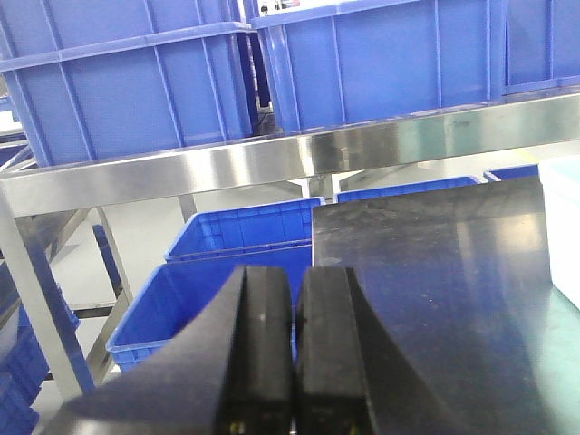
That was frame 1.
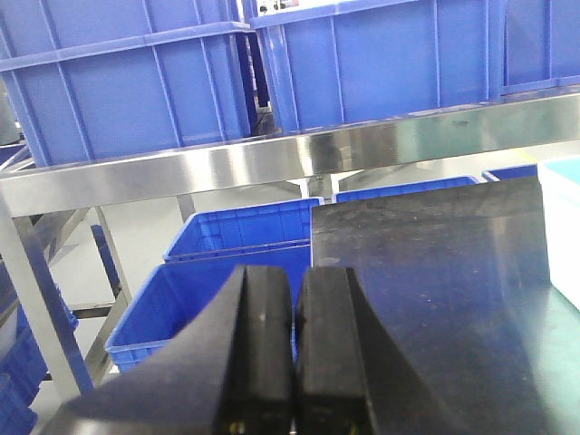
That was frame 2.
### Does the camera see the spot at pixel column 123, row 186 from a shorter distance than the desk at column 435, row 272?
no

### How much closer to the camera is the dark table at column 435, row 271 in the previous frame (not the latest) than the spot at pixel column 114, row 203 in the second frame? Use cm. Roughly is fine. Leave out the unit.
22

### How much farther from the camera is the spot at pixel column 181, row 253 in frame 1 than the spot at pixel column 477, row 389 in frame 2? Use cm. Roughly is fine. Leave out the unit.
93

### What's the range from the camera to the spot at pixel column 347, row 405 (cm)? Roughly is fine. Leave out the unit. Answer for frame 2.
7

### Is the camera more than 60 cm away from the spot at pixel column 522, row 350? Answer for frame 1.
no

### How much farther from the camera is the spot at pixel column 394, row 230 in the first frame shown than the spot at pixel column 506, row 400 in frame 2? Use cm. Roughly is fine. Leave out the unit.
24

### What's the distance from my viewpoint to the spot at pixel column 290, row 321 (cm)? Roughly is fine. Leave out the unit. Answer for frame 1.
10

